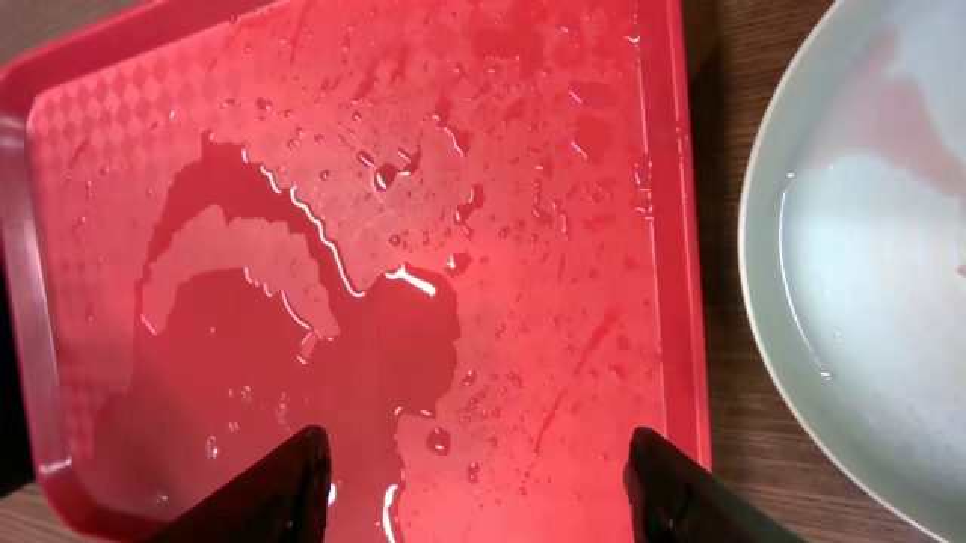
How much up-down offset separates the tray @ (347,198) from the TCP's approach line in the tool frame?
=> 8 millimetres up
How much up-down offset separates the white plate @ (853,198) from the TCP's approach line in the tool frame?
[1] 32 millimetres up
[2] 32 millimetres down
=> [1]
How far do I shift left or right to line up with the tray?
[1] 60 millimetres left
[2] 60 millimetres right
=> [1]
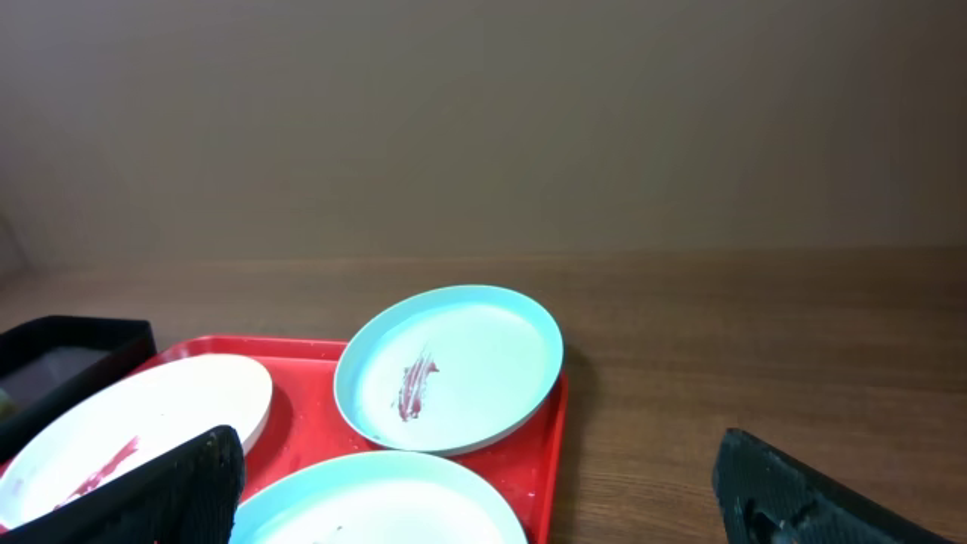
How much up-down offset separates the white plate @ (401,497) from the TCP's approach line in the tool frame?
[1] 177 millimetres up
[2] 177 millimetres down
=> [2]
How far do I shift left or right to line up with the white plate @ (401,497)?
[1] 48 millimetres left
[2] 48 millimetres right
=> [1]
